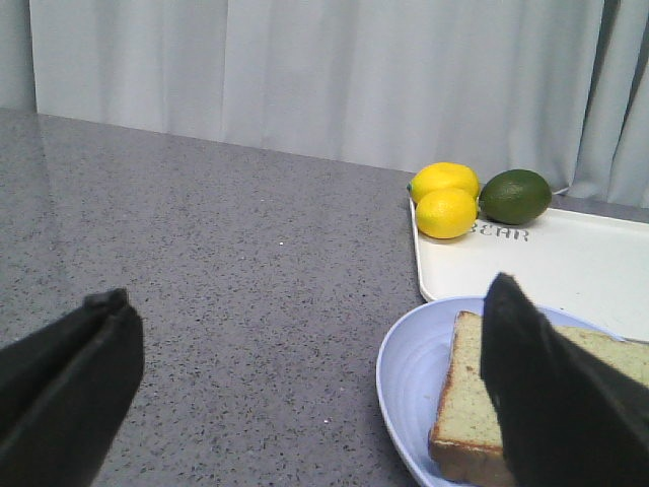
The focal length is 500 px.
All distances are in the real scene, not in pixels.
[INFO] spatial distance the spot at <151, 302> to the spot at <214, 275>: 6 cm
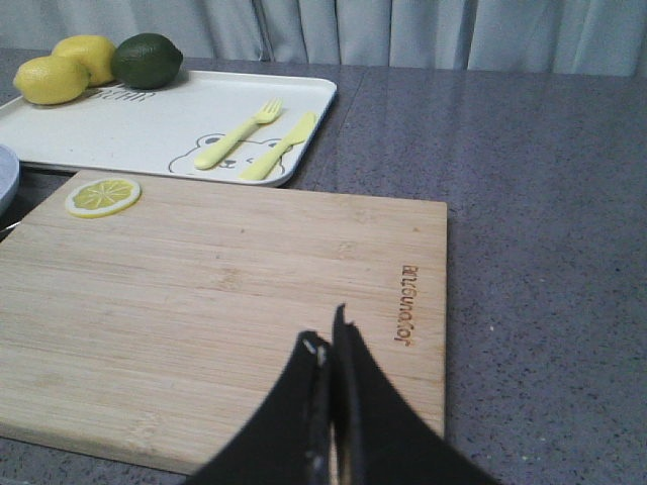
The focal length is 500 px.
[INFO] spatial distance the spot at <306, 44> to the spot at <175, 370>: 57 cm
